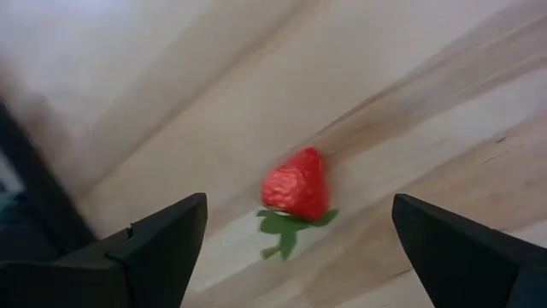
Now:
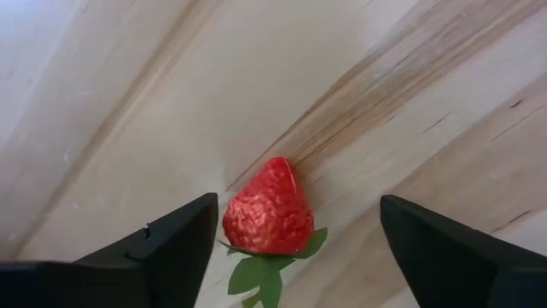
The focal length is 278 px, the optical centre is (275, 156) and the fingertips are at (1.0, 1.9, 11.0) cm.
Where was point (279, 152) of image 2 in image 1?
[312, 145]
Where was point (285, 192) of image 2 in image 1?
[312, 171]
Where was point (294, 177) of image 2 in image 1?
[321, 164]
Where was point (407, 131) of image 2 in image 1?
[412, 145]
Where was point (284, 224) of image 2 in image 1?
[308, 192]
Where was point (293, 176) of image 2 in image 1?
[321, 163]
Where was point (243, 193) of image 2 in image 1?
[281, 167]
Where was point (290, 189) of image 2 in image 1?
[316, 170]
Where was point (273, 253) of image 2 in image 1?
[296, 212]
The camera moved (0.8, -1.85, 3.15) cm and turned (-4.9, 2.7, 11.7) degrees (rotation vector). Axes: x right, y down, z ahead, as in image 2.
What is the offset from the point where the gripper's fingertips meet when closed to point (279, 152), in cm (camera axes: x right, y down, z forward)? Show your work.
Match in image 1: (312, 145)
Lens distortion: small
Without the rotation = (312, 145) rotated by (4.9, -2.7, -11.7) degrees = (294, 115)
Parallax in y = 115 - 152 = -37 px
Pixels from centre = 115 - 156 = -41 px
Depth = (focal length · move down - pixels from centre · move ahead) / parallax = (278 · (-1.85) - (-41) · 3.15) / (-37) = (-514.3 - (-129.15)) / (-37) = -385.15 / (-37) = 10.4 cm
Right of the camera = (x - centre x) · depth / focal length = (279 - 275) · 10.4 / 278 = 0.1 cm
Down from the camera = (y - centre y) · depth / focal length = (152 - 156) · 10.4 / 278 = -0.1 cm
Offset = (right, down, depth) - fingertips = (0.1, -0.1, 10.4) - (1.0, 1.9, 11.0) = (-0.9, -2.0, -0.6) cm
Is that point where the fingertips would close? no
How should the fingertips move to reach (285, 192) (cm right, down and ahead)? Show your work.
Match in image 1: (312, 171)
Lens distortion: small
Without the rotation = (312, 171) rotated by (4.9, -2.7, -11.7) degrees = (299, 141)
Parallax in y = 141 - 192 = -51 px
Pixels from centre = 141 - 156 = -15 px
Depth = (focal length · move down - pixels from centre · move ahead) / parallax = (278 · (-1.85) - (-15) · 3.15) / (-51) = (-514.3 - (-47.25)) / (-51) = -467.05 / (-51) = 9.2 cm
Right of the camera = (x - centre x) · depth / focal length = (285 - 275) · 9.2 / 278 = 0.3 cm
Down from the camera = (y - centre y) · depth / focal length = (192 - 156) · 9.2 / 278 = 1.2 cm
Offset = (right, down, depth) - fingertips = (0.3, 1.2, 9.2) - (1.0, 1.9, 11.0) = (-0.7, -0.7, -1.8) cm
Is that point where the fingertips would close? maybe
